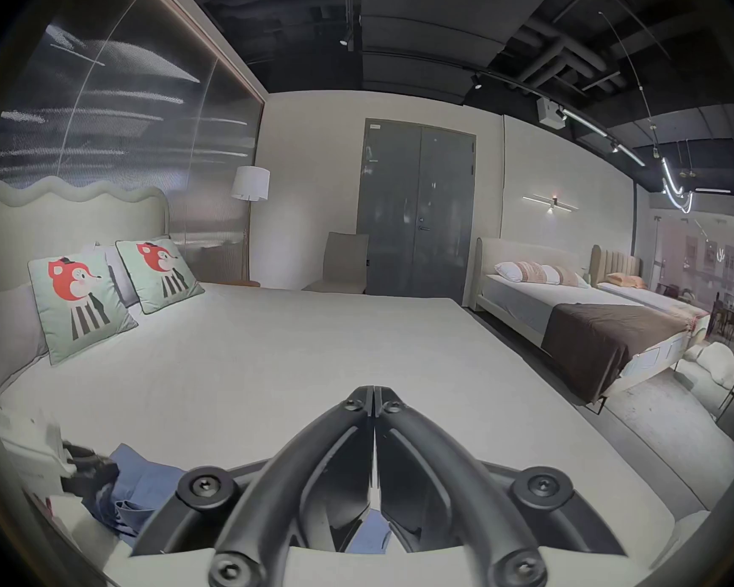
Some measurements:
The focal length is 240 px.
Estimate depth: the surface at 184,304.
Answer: 946 mm
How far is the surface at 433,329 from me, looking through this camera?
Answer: 915 mm
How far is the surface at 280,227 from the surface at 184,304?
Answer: 1973 mm
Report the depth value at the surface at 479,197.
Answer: 2705 mm
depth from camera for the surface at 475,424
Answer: 413 mm
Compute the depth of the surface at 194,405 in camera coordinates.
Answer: 388 mm
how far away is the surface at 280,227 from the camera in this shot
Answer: 2722 mm
